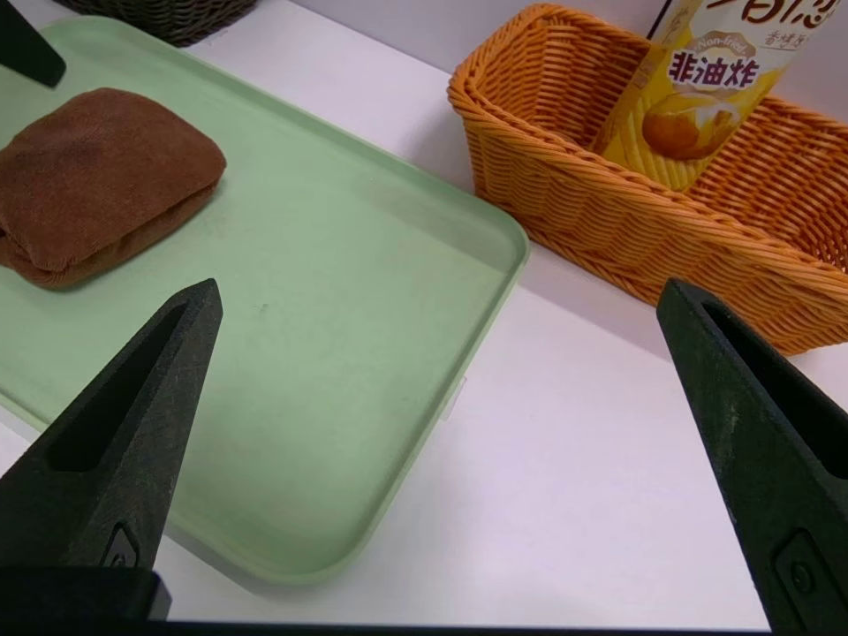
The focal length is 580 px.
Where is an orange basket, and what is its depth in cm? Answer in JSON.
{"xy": [801, 230], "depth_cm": 41.5}
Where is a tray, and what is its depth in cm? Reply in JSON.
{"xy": [361, 259], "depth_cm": 34.1}
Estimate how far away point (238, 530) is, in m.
0.234
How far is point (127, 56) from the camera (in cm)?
42.6
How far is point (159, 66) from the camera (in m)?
0.426
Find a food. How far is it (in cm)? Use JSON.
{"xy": [726, 45], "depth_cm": 28.4}
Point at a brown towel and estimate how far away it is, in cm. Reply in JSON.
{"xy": [98, 179], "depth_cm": 27.0}
